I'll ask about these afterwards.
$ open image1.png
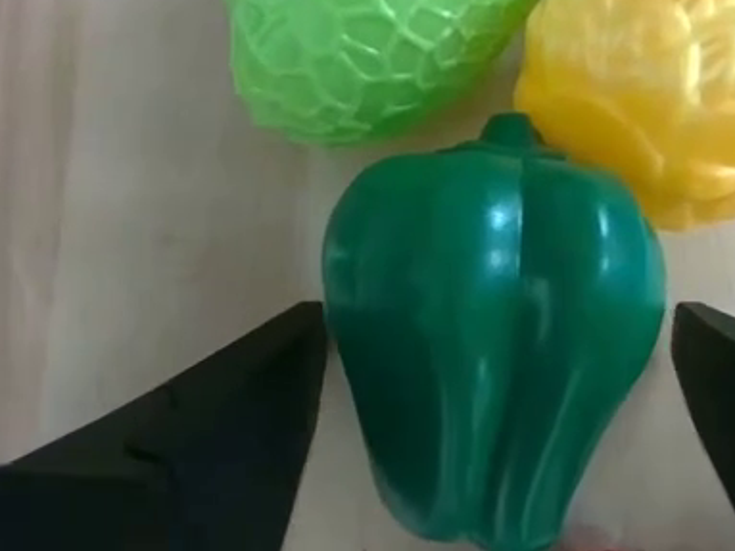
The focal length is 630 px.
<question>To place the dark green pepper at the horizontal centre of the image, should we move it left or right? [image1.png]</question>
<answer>left</answer>
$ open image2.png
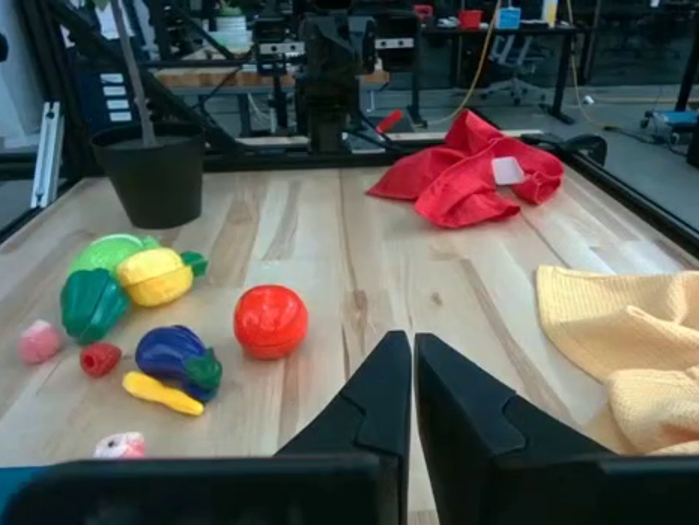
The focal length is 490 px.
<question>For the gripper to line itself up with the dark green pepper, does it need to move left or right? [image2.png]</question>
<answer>left</answer>
